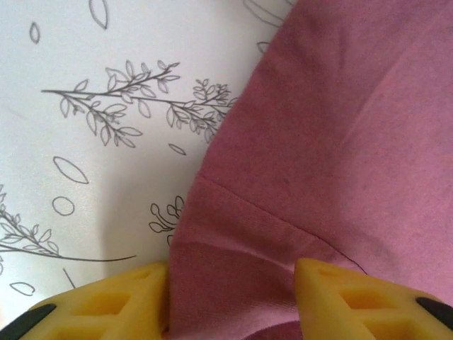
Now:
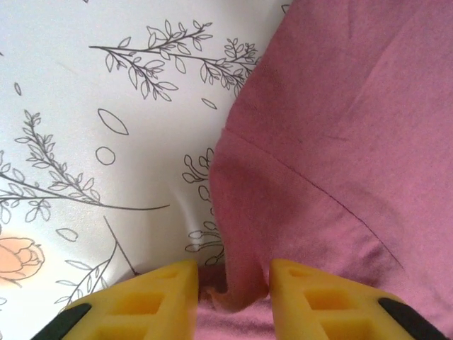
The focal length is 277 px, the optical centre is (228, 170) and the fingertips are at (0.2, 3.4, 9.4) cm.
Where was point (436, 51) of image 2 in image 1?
[436, 82]
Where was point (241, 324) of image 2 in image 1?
out of view
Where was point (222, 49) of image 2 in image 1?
[191, 91]
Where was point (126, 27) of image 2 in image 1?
[82, 70]
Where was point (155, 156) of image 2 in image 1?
[118, 205]
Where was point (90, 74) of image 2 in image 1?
[43, 120]
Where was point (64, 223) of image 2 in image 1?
[18, 277]
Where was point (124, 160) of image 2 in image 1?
[84, 210]
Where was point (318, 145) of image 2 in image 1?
[306, 184]
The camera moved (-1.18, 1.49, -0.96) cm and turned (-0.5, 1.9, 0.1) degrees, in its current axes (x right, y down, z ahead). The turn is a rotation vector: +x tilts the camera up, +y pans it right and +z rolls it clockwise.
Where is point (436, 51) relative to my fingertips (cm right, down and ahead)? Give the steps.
Same point in image 1: (436, 82)
Lens distortion: small
Without the rotation = (436, 82) rotated by (0.5, -1.9, -0.1) degrees = (422, 81)
Shift in y = 81 - 51 = 30 px
Pixels from centre = 81 - 170 = -89 px
Depth = (focal length * move down - pixels from centre * move ahead) / shift = (277 * 1.49 - (-89) * (-0.96)) / 30 = (412.73 - 85.44) / 30 = 327.29 / 30 = 10.9 cm
Right of the camera ~ 8.3 cm
Down from the camera ~ -4.8 cm
Offset = (right, down, depth) - fingertips = (8.3, -4.8, 10.9) - (0.2, 3.4, 9.4) = (8.1, -8.2, 1.5) cm
Between the fingers? no
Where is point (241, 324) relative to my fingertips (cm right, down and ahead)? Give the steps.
Same point in image 1: out of view, so can't triangulate
Estimated depth ~ 10.4 cm
Right of the camera = (x - centre x) * depth / focal length = (241 - 228) * 10.4 / 277 = 0.5 cm
Down from the camera = (y - centre y) * depth / focal length = (324 - 170) * 10.4 / 277 = 5.8 cm
Offset = (right, down, depth) - fingertips = (0.5, 5.8, 10.4) - (0.2, 3.4, 9.4) = (0.3, 2.4, 1.0) cm
Between the fingers? no
